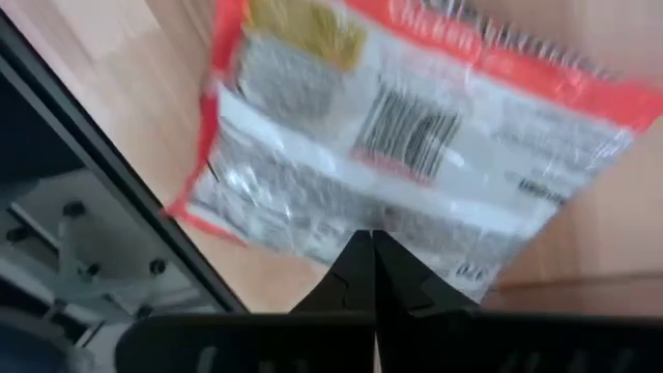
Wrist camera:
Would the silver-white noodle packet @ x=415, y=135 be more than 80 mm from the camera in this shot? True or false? True.
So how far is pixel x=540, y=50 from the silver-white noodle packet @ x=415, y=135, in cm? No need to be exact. 4
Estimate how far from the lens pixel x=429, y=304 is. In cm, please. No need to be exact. 6
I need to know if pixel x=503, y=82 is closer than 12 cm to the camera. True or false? True.
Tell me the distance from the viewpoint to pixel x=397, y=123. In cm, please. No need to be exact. 10
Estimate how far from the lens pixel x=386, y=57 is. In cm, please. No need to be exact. 9
